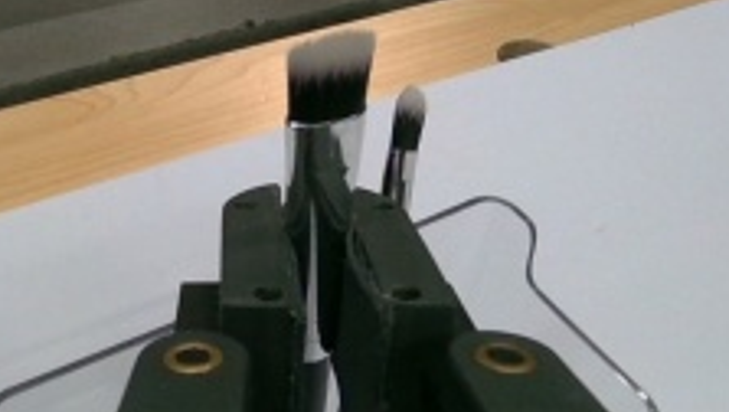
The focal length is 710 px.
Relative to the camera, pixel (622, 161) sits at a depth of 36.8 centimeters.
Comparing pixel (210, 214) with pixel (132, 50), the object at greater depth is pixel (132, 50).
In the real scene, pixel (403, 377) and pixel (717, 99) are separated by 39.2 centimeters, point to point.
Comparing pixel (717, 99) with pixel (658, 233), the nearer to the camera is pixel (658, 233).
Pixel (681, 259) lies at a distance from pixel (132, 50) of about 130.7 centimeters.
